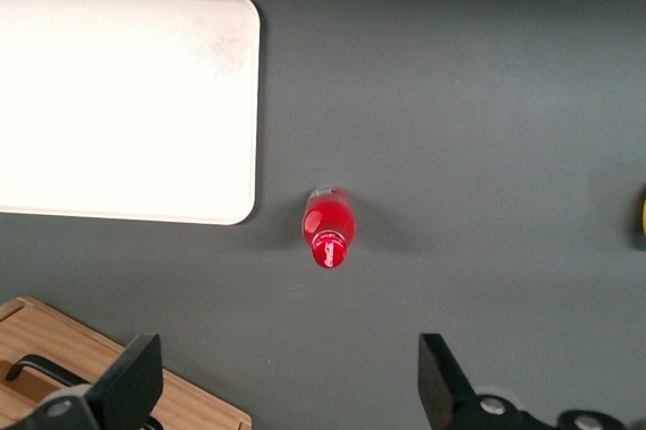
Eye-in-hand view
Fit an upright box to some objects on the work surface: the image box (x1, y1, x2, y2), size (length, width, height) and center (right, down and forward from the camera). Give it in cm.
- red bottle: [303, 186, 356, 268]; [4.7, 4.2, 18.6]; [0.4, 0.1, 44.2] cm

